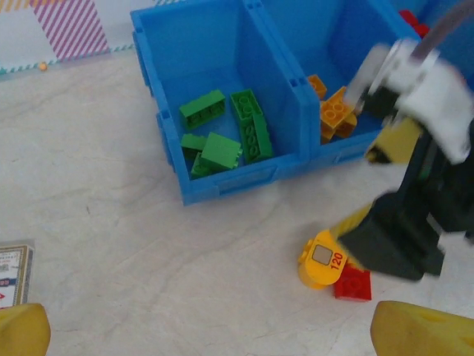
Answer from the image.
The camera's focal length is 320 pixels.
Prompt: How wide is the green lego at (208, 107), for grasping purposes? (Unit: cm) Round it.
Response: 4 centimeters

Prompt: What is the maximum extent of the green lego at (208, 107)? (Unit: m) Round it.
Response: 0.06 meters

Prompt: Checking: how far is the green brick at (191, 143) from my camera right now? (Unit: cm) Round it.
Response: 40 centimeters

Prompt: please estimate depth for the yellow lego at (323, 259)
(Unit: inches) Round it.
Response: 14 inches

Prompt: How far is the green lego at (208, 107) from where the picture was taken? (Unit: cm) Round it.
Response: 44 centimeters

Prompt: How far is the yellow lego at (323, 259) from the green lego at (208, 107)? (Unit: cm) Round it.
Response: 24 centimeters

